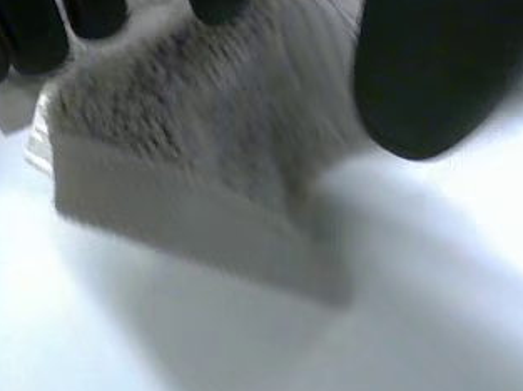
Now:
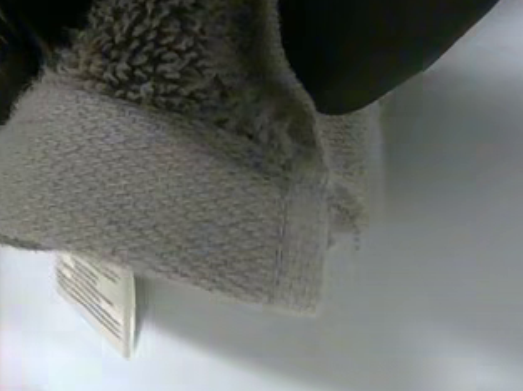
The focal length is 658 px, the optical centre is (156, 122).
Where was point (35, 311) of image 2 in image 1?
[0, 176]
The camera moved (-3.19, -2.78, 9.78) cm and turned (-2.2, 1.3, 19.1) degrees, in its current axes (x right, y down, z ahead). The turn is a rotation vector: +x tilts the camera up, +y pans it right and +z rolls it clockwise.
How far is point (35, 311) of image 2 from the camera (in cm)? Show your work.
Same point in image 1: (0, 176)
Lens distortion: small
Without the rotation = (0, 176) rotated by (2.2, -1.3, -19.1) degrees = (7, 202)
Parallax in y = 202 − 311 = -109 px
Pixels from centre = 202 − 122 = 80 px
Depth = (focal length × move down − pixels from centre × move ahead) / parallax = (658 × (-2.78) − 80 × 9.78) / (-109) = (-1829.24 − 782.4) / (-109) = -2611.64 / (-109) = 24.0 cm
